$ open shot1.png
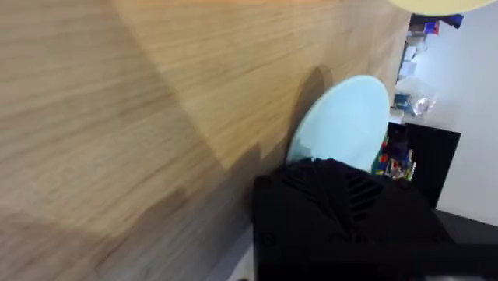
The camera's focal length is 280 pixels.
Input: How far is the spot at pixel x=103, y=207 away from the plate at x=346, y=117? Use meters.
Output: 0.166 metres
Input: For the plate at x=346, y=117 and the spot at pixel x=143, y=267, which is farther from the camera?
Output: the plate at x=346, y=117
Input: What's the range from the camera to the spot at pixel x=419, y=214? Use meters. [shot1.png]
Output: 0.141 metres
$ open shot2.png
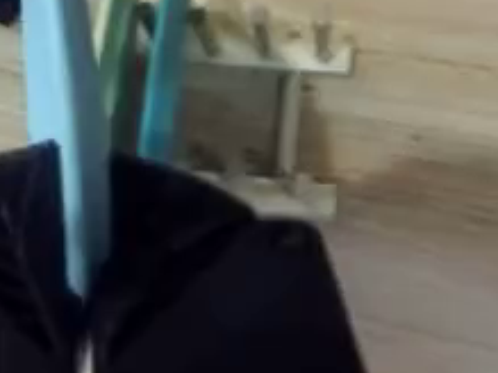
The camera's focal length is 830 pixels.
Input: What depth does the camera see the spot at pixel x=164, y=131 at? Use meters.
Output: 0.292 metres
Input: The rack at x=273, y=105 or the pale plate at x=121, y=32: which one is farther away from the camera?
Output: the rack
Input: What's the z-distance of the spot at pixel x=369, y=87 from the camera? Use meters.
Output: 0.411 metres
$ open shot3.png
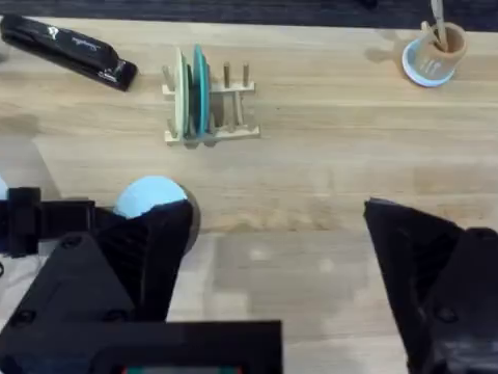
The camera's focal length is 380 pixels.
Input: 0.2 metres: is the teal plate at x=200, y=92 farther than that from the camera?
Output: yes
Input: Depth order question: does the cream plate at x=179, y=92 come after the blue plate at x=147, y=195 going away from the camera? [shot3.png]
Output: no
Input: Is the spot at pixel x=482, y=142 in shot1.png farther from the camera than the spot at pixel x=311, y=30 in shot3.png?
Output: yes
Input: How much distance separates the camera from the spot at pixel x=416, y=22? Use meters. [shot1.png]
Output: 1.538 metres
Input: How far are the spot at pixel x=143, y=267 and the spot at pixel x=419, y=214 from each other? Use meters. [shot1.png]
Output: 0.129 metres
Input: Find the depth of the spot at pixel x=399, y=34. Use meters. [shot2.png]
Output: 0.413 metres
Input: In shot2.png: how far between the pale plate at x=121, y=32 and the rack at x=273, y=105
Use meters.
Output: 0.130 metres
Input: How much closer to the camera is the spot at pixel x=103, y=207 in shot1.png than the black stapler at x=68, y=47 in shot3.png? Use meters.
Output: 0.411 metres
